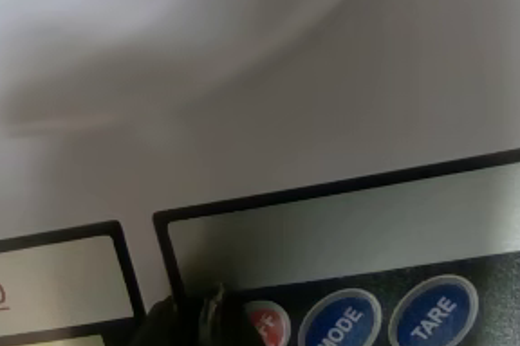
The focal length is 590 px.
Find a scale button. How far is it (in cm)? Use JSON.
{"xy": [436, 314], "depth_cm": 8.9}
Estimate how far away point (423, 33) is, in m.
0.082
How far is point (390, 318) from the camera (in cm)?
9.0
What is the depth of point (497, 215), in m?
0.085
